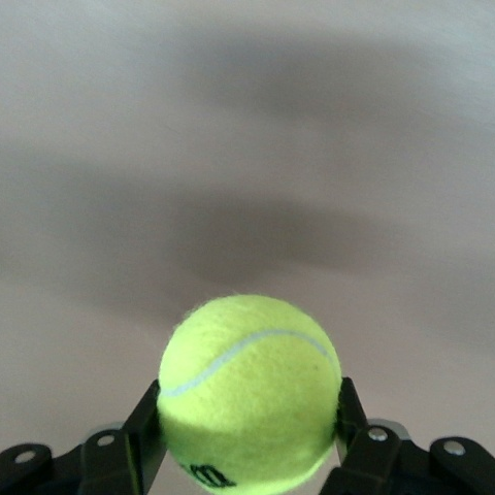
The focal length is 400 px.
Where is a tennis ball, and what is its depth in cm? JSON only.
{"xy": [250, 368], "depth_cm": 10.8}
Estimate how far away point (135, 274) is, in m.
0.31
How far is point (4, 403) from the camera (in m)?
0.43
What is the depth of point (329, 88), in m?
0.22
